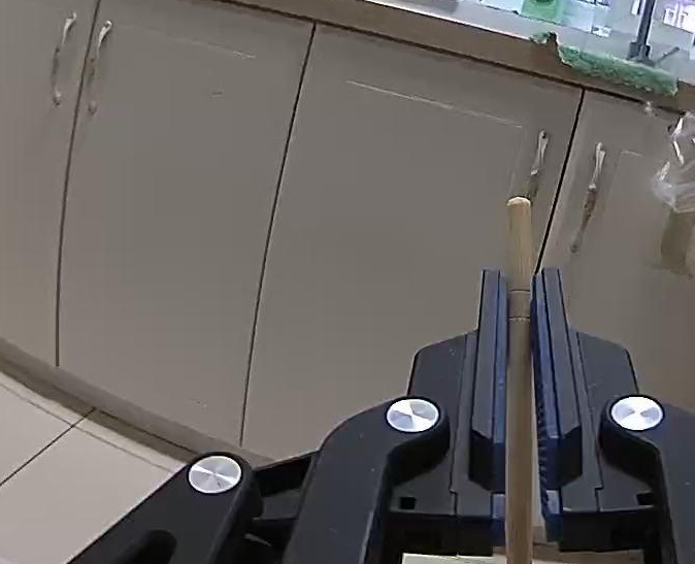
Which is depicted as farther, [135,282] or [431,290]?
[135,282]

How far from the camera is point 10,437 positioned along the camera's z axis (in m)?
0.969

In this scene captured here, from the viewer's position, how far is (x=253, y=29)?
2.717ft

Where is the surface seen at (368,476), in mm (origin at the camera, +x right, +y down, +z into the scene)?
(2, 25, 78)

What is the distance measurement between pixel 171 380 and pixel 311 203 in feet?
1.319

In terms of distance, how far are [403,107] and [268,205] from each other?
0.237 metres

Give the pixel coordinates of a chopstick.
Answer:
(517,387)

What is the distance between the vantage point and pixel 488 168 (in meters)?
0.803

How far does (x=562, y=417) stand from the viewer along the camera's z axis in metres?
0.087

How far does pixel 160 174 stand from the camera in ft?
3.024

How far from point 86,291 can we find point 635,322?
857 mm

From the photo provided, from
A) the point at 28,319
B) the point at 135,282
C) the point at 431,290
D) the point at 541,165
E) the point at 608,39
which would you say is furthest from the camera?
the point at 608,39

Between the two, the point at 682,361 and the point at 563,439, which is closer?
the point at 563,439

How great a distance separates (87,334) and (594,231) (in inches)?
32.97

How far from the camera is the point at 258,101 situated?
85.4 cm

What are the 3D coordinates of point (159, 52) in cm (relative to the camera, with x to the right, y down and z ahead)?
(-29.1, -31.7, 87.0)

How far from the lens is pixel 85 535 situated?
2.732 feet

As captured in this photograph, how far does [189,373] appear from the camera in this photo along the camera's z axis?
101.5 cm
